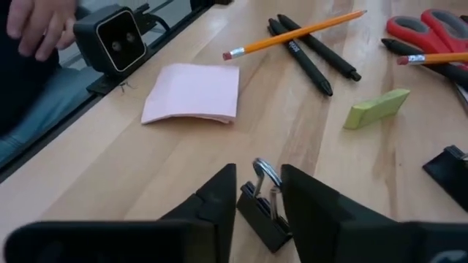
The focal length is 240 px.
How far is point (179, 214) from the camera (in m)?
0.061
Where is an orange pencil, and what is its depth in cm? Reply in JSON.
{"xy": [283, 37], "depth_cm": 23.6}
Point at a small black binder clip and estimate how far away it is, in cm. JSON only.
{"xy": [257, 208], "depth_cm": 12.2}
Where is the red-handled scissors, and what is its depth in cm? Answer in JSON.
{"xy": [436, 33], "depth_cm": 24.4}
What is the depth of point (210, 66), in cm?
21.9
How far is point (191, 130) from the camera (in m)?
0.177
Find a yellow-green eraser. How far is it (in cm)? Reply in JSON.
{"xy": [368, 112], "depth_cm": 16.1}
